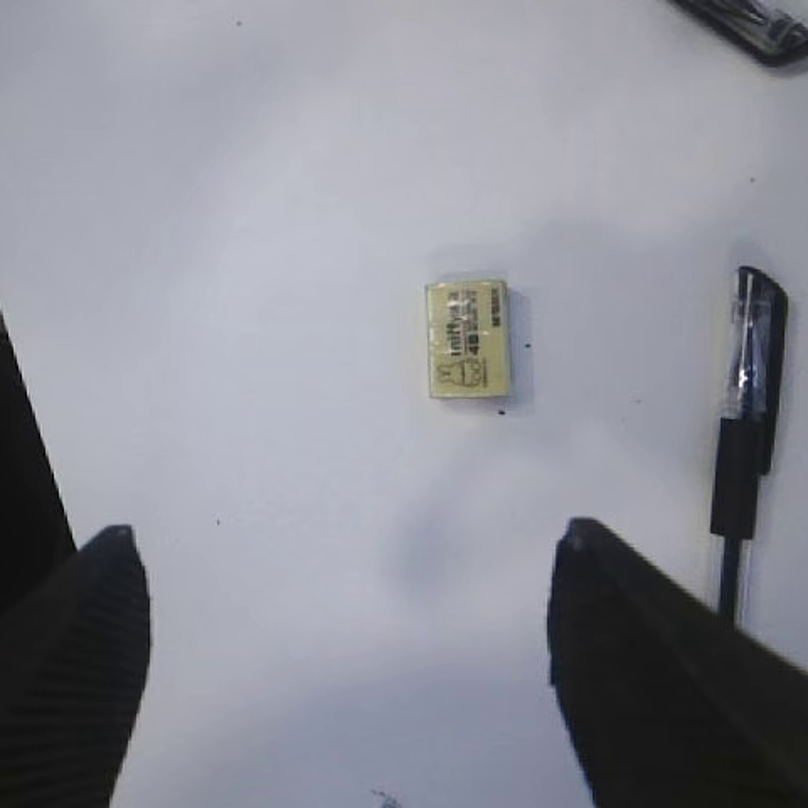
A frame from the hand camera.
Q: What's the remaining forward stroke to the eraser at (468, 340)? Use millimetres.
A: 107 millimetres
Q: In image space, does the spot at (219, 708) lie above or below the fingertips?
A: below
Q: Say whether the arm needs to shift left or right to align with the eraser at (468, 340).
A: right
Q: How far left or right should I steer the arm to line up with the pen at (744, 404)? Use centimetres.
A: right: 10.3 centimetres
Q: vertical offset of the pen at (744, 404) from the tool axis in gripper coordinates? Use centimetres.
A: down: 2.1 centimetres
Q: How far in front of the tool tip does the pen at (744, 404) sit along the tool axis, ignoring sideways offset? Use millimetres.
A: 85 millimetres
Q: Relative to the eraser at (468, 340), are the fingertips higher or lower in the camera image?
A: lower
